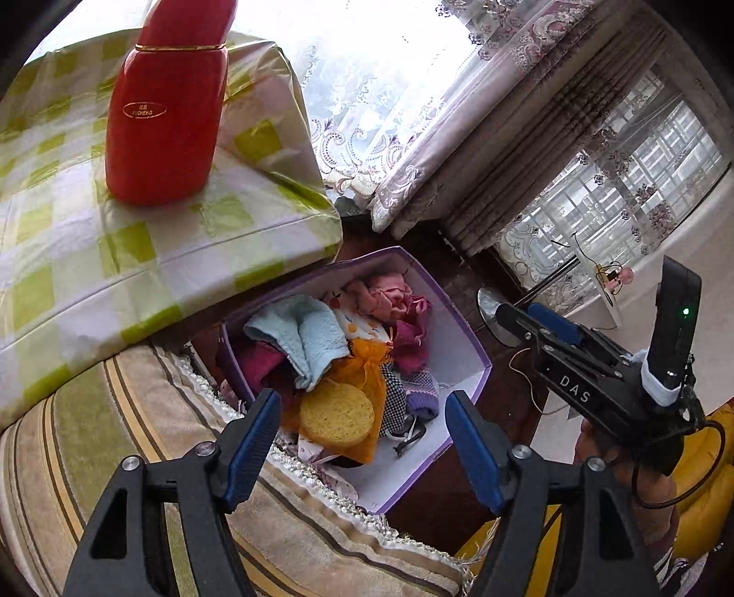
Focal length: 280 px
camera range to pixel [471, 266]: 185.1cm
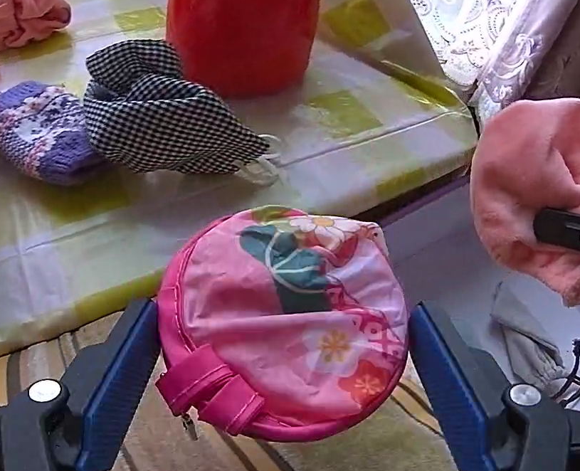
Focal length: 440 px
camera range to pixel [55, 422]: 6.9cm
